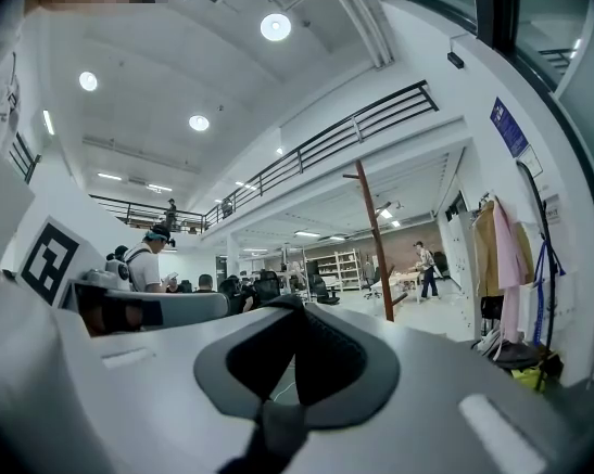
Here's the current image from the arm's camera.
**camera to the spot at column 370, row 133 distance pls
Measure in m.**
2.248 metres or so.

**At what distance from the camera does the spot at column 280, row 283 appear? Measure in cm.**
Its depth is about 318.5 centimetres.

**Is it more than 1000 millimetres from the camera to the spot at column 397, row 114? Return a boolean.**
true

